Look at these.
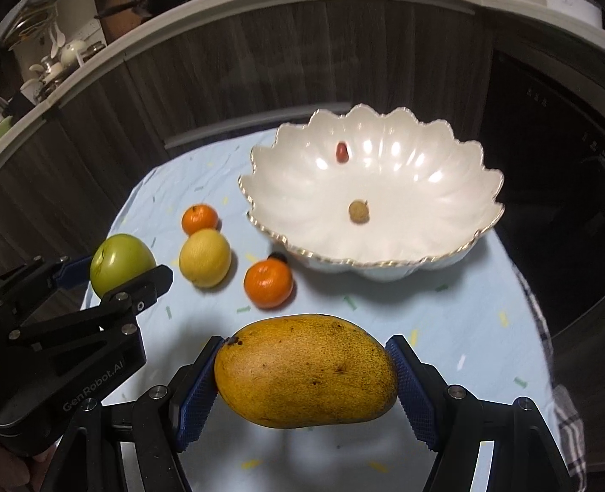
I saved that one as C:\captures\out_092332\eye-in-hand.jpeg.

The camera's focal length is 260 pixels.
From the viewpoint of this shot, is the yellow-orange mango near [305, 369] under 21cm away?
yes
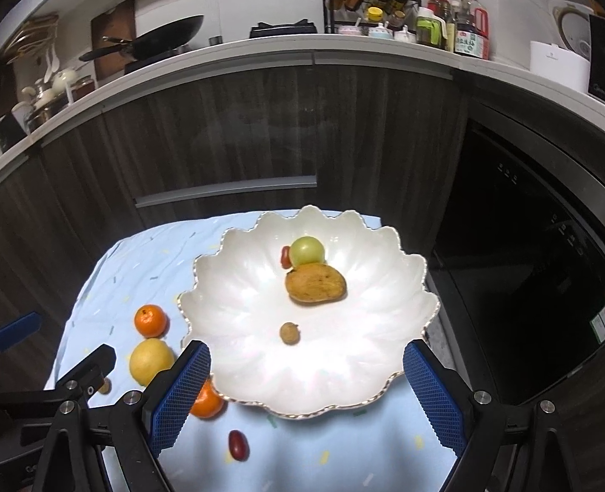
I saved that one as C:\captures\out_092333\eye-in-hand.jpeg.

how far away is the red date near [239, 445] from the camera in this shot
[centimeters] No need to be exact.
19cm
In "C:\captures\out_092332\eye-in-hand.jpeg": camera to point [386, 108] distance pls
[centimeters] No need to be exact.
66cm
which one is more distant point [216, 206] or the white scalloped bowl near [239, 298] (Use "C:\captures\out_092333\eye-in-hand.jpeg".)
point [216, 206]
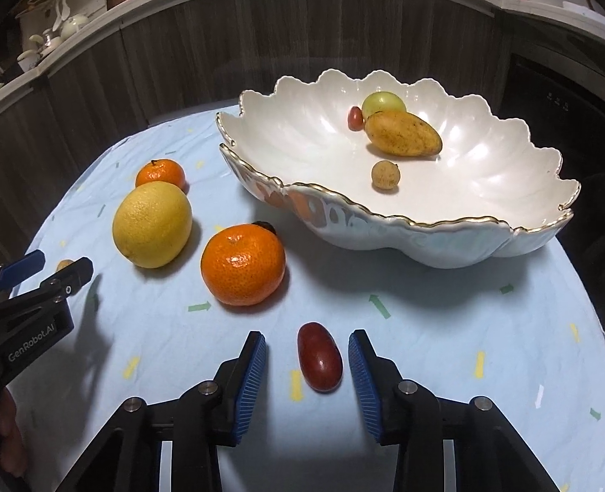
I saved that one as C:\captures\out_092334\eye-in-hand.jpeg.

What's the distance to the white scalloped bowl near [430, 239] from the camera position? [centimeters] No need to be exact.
9cm
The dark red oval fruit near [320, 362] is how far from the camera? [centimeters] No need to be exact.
10cm
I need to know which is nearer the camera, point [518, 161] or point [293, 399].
point [293, 399]
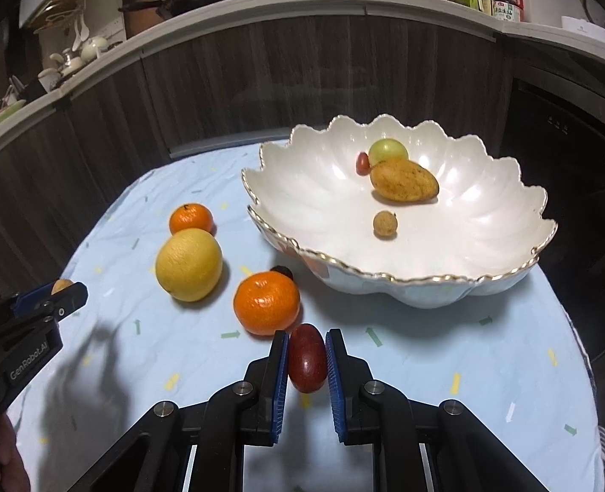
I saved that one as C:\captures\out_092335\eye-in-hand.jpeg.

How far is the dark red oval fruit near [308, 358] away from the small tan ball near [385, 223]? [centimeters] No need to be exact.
15cm
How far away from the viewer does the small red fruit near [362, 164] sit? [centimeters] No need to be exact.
31cm
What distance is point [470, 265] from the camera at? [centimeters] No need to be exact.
19cm
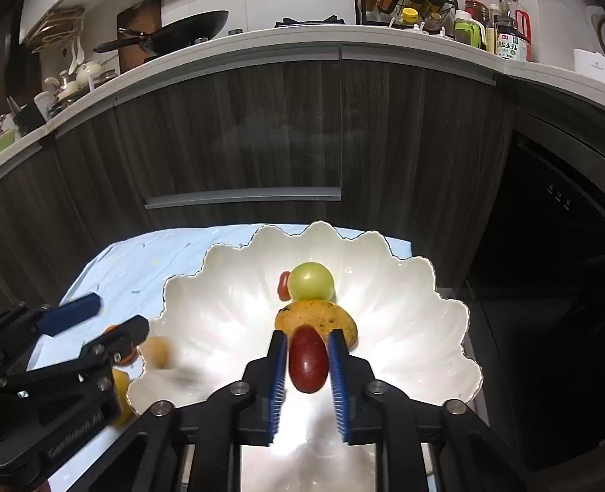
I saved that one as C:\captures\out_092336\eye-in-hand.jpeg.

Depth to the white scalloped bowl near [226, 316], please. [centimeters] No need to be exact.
27cm
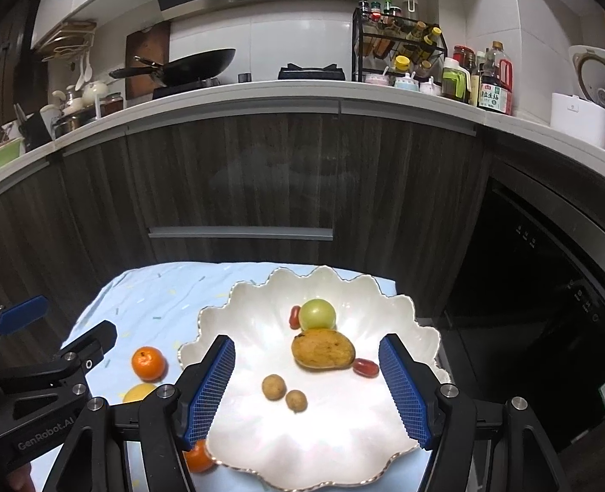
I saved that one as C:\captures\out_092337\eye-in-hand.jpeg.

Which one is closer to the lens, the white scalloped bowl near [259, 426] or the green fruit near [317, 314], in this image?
the white scalloped bowl
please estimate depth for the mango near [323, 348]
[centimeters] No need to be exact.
28cm
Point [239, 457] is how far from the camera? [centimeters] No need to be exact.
17cm
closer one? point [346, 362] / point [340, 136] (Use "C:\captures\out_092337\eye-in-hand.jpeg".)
point [346, 362]
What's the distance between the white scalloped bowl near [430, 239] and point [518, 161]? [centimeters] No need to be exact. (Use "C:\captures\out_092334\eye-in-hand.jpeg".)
19cm
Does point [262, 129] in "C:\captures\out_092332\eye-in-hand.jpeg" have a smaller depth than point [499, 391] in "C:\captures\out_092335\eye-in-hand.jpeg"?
no
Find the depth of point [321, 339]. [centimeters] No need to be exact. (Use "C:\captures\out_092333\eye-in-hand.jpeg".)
29cm
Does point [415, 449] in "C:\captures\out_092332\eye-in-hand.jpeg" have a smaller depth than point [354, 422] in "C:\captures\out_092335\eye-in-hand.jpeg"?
no
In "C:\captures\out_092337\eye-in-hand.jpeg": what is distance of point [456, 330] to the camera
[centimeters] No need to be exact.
70cm
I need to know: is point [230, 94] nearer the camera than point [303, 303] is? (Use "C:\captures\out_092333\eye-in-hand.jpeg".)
no
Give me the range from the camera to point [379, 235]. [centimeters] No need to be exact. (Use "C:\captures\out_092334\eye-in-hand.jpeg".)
10cm
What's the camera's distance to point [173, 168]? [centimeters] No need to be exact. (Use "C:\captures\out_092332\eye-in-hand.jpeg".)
45cm
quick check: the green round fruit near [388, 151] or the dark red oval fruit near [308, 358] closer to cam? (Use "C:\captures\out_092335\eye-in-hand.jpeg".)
the dark red oval fruit
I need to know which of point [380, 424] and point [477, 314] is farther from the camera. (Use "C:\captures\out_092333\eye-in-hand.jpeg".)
point [477, 314]
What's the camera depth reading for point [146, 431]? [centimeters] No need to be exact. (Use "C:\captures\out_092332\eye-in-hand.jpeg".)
5cm
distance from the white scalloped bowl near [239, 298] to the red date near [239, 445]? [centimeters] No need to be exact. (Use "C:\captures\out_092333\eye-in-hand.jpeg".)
19cm
